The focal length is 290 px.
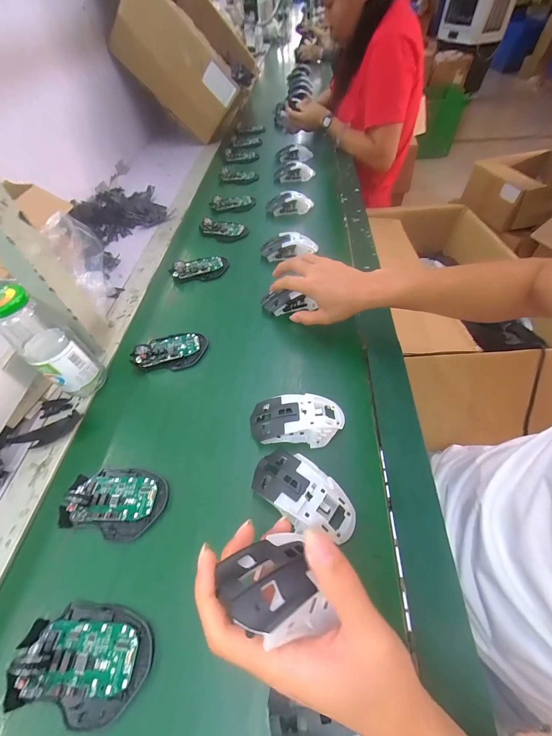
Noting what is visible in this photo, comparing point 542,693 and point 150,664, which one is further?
point 542,693

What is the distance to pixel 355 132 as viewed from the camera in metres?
0.83

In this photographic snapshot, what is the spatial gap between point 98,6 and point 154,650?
1257 mm

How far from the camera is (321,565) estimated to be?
162 mm

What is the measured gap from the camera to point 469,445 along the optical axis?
0.49 m

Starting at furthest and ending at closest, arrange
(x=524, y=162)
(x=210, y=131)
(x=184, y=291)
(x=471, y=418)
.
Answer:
(x=524, y=162), (x=210, y=131), (x=184, y=291), (x=471, y=418)

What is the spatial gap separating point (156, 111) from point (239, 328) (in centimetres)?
88.7

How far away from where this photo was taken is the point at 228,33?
1001 mm

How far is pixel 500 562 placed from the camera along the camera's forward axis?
0.31m

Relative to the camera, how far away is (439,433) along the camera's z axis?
0.50 metres

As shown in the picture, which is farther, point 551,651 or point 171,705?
point 551,651

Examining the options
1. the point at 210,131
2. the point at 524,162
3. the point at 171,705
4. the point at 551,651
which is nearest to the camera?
the point at 171,705

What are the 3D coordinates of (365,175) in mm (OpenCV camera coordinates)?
(299, -642, 967)

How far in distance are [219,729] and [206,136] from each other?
136.1 centimetres

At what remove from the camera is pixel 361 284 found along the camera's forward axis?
383mm

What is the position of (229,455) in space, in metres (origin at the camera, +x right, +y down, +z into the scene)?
(-0.071, 0.134, 0.446)

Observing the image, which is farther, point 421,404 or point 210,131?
point 210,131

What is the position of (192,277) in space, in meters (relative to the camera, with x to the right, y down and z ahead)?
(-0.164, -0.178, 0.573)

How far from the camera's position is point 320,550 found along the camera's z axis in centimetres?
16.7

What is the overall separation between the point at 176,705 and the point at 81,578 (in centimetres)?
14.2

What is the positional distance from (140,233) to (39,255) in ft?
1.33

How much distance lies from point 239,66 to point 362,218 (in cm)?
97.8

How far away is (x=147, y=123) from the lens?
1.02 metres
